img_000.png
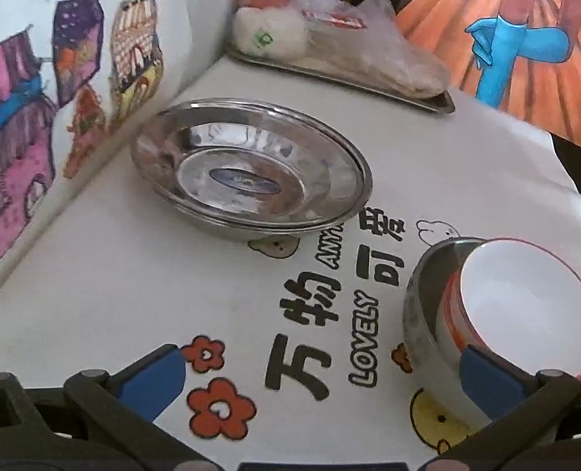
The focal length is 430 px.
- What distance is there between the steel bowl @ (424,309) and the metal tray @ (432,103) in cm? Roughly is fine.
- Approx. 40 centimetres.
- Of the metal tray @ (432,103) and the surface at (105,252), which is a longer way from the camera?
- The metal tray @ (432,103).
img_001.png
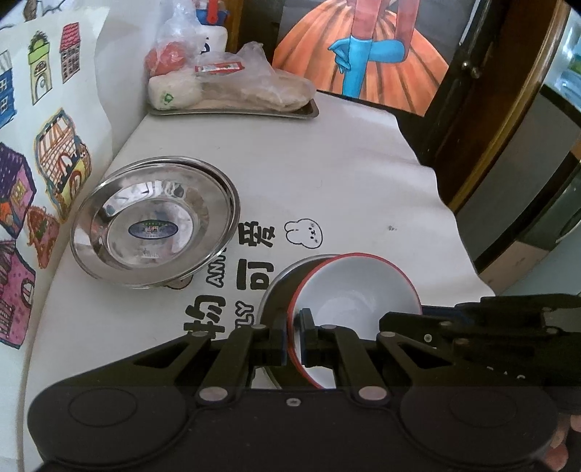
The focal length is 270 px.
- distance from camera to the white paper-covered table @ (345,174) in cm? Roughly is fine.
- Approx. 36 centimetres.
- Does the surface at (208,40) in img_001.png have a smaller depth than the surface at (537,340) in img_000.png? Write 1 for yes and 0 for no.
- 0
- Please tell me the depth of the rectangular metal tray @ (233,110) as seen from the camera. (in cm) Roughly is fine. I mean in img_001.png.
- Approx. 39 centimetres.
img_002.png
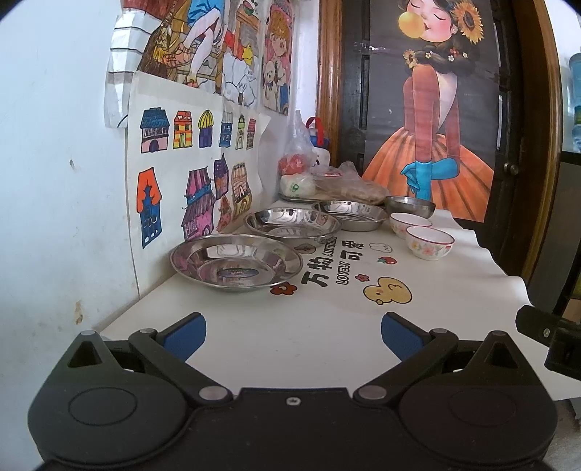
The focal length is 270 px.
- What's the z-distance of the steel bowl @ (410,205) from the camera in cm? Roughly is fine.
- Approx. 54 centimetres.
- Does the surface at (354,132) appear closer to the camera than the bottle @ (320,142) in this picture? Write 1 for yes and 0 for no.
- 0
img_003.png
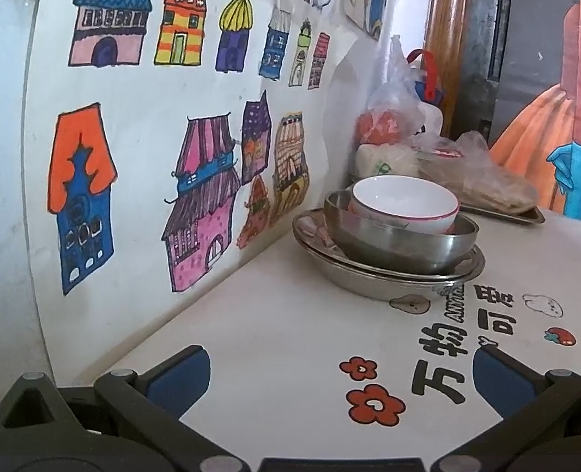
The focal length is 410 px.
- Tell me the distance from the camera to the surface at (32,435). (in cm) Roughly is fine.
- Approx. 6 centimetres.
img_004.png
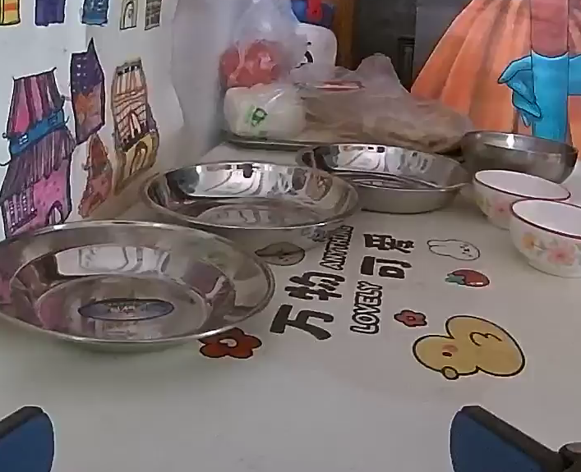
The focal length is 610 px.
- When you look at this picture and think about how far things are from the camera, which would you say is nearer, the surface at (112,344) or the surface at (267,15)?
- The surface at (112,344).
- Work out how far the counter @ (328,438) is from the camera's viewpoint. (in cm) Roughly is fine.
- Approx. 24 centimetres.
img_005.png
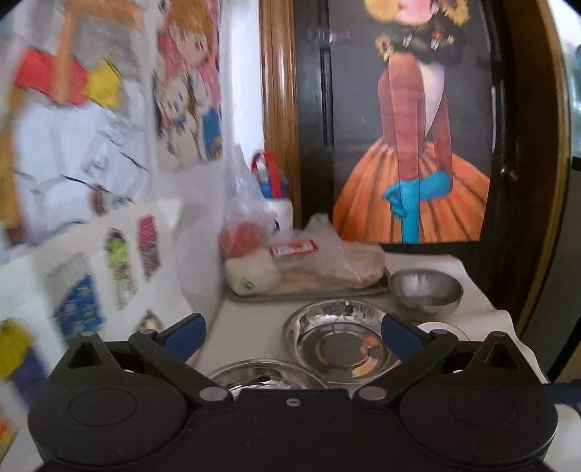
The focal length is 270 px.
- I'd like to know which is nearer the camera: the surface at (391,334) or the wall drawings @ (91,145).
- The surface at (391,334).
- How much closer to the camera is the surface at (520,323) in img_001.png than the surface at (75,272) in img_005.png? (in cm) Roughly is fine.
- 3 centimetres.
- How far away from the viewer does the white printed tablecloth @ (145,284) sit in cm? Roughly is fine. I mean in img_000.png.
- Approx. 22 centimetres.
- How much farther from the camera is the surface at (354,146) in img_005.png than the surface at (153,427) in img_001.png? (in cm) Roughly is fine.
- 72 centimetres.
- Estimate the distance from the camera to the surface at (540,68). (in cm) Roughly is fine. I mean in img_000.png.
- Approx. 81 centimetres.
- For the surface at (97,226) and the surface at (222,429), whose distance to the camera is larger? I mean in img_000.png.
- The surface at (97,226).
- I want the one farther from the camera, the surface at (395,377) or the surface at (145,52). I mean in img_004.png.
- The surface at (145,52).
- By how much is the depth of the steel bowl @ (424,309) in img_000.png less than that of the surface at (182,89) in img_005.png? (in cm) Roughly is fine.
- 10 centimetres.
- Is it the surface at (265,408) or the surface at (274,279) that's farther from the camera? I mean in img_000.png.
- The surface at (274,279).
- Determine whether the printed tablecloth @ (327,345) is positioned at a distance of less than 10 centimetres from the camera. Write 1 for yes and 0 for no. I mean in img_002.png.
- 0
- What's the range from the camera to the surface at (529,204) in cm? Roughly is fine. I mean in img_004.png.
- Approx. 45 centimetres.
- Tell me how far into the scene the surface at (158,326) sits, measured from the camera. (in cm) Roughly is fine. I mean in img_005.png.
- Approx. 25 centimetres.
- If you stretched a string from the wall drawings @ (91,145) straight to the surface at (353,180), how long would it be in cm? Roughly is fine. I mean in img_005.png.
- Approx. 75 centimetres.
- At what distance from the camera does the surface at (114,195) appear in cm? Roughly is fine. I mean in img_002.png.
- Approx. 20 centimetres.
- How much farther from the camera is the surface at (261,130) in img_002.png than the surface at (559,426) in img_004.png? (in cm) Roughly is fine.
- 28 centimetres.
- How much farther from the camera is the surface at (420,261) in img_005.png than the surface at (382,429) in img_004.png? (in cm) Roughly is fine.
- 32 centimetres.
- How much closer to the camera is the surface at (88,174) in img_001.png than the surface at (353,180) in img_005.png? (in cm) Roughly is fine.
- 57 centimetres.
